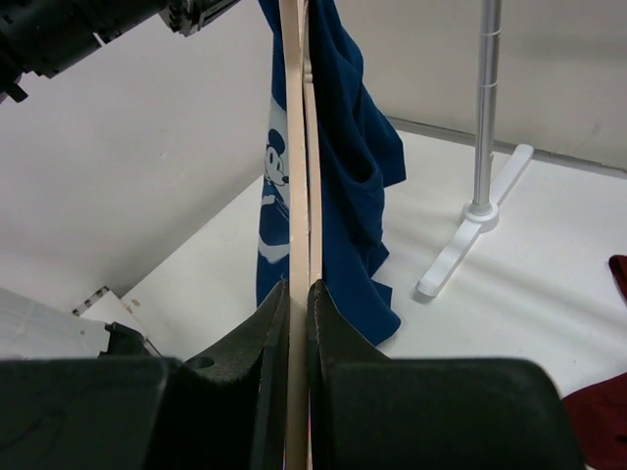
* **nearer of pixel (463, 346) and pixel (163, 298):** Pixel (463, 346).
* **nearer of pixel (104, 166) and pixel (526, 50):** Pixel (526, 50).
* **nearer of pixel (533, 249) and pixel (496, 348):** Pixel (496, 348).
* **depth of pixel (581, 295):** 52.6 cm.
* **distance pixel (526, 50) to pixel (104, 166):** 79.7 cm.
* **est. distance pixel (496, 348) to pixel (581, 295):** 14.2 cm.
